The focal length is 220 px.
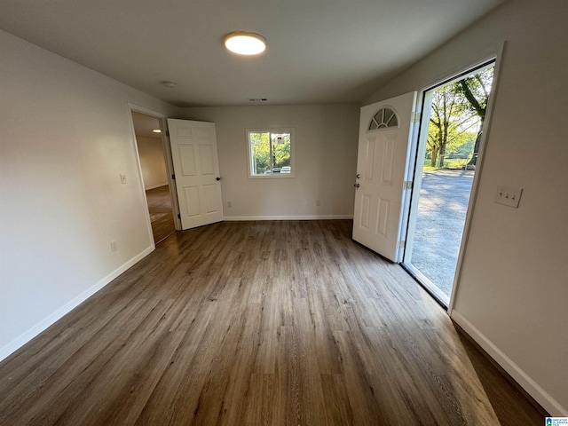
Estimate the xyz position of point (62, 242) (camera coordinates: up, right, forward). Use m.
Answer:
(-0.27, -1.99, 1.95)

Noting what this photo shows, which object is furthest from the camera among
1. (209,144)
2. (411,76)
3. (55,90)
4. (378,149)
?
(209,144)

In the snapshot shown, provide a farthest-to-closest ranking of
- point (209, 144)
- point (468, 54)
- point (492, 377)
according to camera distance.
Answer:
point (209, 144), point (468, 54), point (492, 377)

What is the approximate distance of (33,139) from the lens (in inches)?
67.4

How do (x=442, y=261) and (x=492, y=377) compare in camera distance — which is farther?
(x=442, y=261)

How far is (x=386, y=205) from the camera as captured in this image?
2770mm

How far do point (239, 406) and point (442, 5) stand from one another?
2671mm

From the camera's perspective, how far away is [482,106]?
3170 millimetres

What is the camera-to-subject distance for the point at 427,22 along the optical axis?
152cm

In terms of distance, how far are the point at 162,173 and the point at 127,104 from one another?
25.9 ft

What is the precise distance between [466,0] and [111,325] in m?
3.40

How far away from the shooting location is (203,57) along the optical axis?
2025 mm

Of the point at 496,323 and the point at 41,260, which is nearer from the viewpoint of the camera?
the point at 496,323

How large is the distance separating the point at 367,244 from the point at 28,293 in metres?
3.54

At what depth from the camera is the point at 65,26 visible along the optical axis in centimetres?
150

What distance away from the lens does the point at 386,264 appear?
8.97 ft

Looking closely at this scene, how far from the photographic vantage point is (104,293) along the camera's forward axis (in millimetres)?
2244

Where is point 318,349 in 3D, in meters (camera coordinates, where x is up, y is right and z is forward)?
(-0.98, 0.24, 1.55)

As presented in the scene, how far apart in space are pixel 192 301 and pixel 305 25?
2.50m

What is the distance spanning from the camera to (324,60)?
2.15 m

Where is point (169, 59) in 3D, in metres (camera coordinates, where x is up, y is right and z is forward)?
(1.46, -1.10, 2.08)

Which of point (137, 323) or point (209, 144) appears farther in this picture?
point (209, 144)

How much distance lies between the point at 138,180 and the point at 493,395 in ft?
12.8
